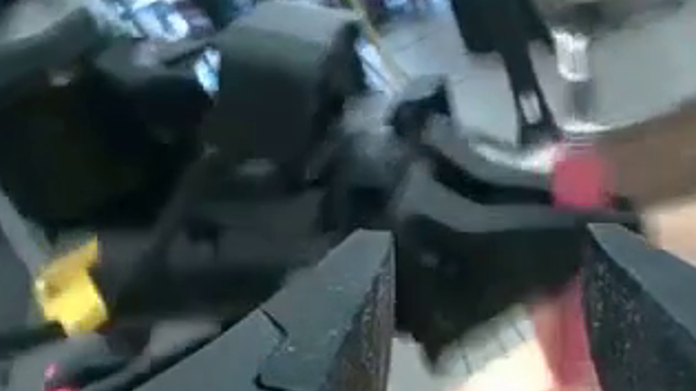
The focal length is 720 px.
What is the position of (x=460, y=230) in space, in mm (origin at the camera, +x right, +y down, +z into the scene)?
(36, 11, 222)

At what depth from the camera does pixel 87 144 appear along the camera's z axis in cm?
24.8

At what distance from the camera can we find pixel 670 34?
402.9 cm

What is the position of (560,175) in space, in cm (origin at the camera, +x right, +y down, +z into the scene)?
(7.4, -0.7, 24.3)

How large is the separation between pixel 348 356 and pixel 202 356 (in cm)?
1.5

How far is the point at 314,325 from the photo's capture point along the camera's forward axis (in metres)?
0.074

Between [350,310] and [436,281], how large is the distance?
156 millimetres

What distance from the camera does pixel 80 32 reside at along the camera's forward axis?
22.7 cm

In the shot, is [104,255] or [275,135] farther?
[104,255]

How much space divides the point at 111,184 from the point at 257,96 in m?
0.065

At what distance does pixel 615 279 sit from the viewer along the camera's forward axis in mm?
93

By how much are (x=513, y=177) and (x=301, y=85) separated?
0.265ft

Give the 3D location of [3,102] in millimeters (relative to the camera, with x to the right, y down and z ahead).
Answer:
(-108, -30, 236)

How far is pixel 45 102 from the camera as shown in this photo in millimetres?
238

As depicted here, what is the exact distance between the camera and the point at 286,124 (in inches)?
9.26

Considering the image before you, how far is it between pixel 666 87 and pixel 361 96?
11.712ft

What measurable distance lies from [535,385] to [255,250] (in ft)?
1.914

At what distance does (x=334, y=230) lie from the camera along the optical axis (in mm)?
244

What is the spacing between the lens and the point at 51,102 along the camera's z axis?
0.781 ft
